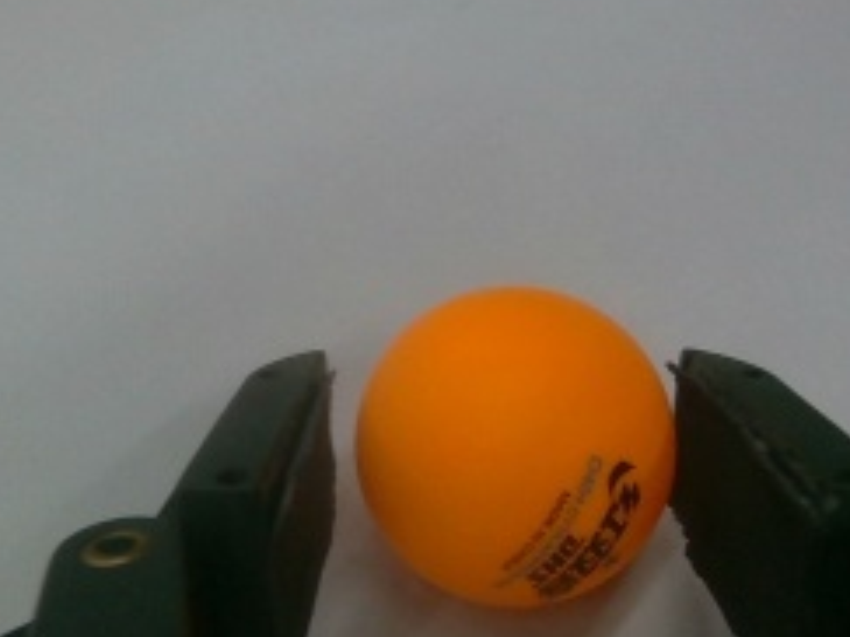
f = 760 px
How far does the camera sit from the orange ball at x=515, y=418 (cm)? 7.5 cm
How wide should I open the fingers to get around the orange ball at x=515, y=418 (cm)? 3.2 cm
